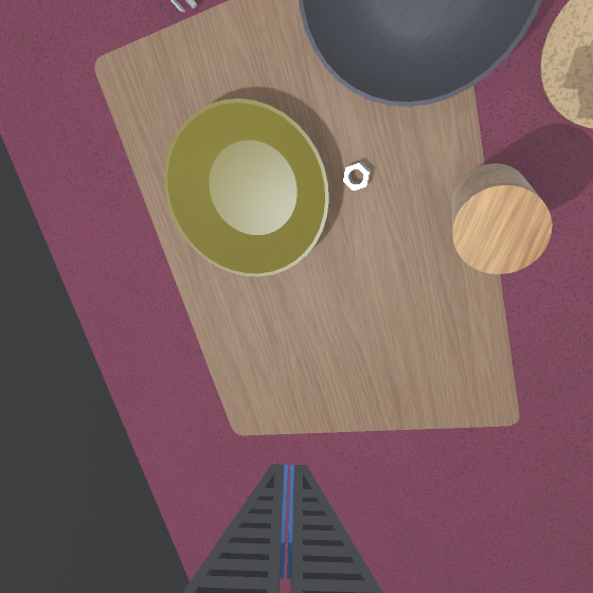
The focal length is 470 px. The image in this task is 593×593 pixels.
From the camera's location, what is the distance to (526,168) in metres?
0.346

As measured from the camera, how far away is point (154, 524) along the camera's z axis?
2.827ft

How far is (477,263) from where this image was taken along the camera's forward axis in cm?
29.7

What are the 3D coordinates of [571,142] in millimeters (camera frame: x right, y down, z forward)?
(195, -110, 332)

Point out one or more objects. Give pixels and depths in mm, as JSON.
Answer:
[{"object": "plate", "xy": [246, 187], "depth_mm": 412}, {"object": "nut", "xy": [348, 178], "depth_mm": 378}, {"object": "cylinder", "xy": [499, 220], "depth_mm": 283}]

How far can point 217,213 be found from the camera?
43.0 cm

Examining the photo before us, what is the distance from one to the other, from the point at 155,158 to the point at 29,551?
1.833 feet

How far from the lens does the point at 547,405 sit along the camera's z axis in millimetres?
415

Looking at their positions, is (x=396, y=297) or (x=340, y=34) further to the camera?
(x=396, y=297)

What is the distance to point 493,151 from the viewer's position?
348 millimetres

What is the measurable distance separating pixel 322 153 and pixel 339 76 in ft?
0.235

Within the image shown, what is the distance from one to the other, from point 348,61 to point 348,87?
0.023 meters

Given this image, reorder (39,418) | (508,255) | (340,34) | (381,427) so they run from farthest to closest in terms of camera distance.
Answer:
(39,418) → (381,427) → (340,34) → (508,255)

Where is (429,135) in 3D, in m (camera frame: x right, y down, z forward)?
(0.102, -0.123, 0.356)

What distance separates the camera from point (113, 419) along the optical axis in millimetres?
793

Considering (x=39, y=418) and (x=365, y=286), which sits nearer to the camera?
(x=365, y=286)

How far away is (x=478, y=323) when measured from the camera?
0.404 metres

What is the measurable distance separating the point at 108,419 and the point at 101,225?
428 mm
